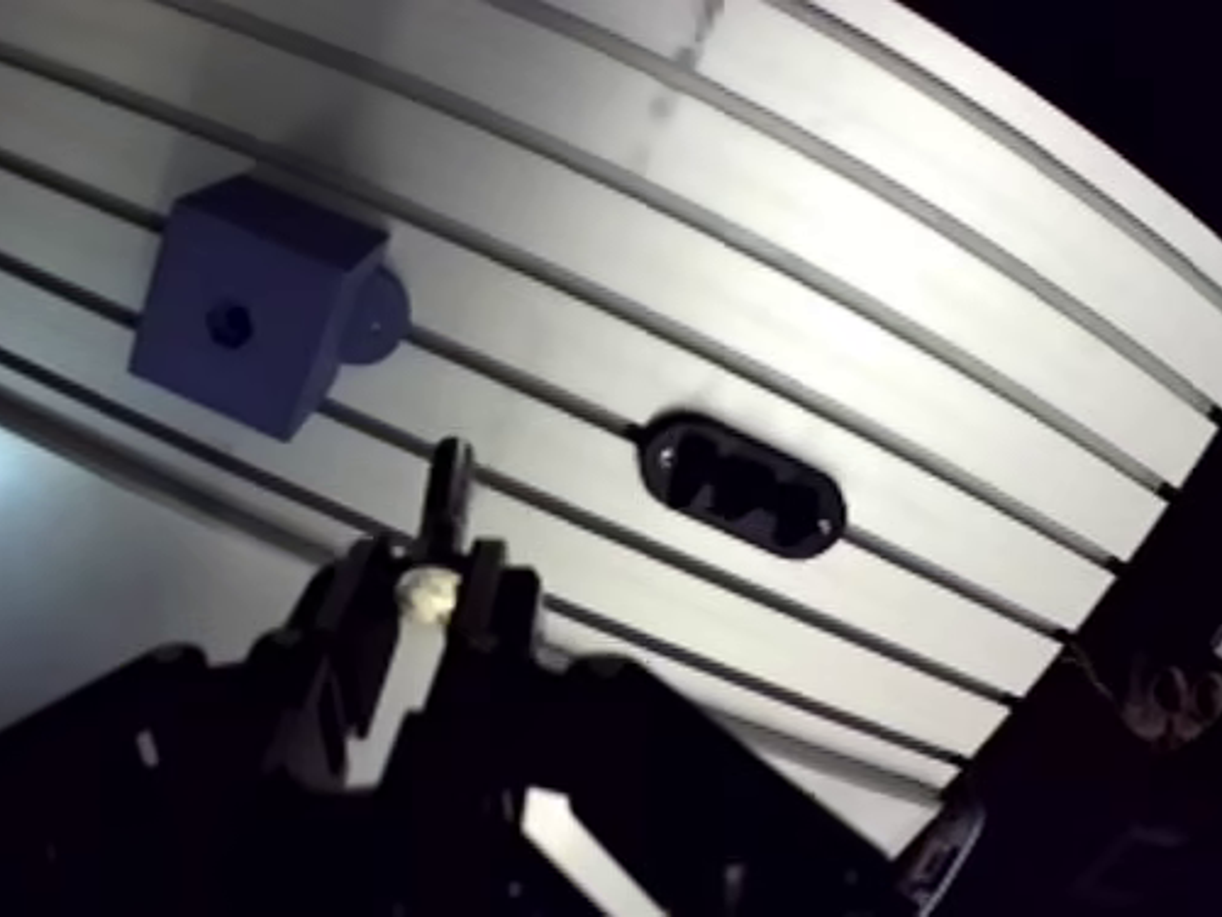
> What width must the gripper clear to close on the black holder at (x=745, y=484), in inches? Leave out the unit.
1.8
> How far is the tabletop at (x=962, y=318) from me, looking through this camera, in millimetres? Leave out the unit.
398
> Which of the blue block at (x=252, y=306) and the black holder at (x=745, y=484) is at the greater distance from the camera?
black holder
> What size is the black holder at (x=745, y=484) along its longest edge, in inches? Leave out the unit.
4.2
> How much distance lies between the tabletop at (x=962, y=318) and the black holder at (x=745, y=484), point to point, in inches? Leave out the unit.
5.0
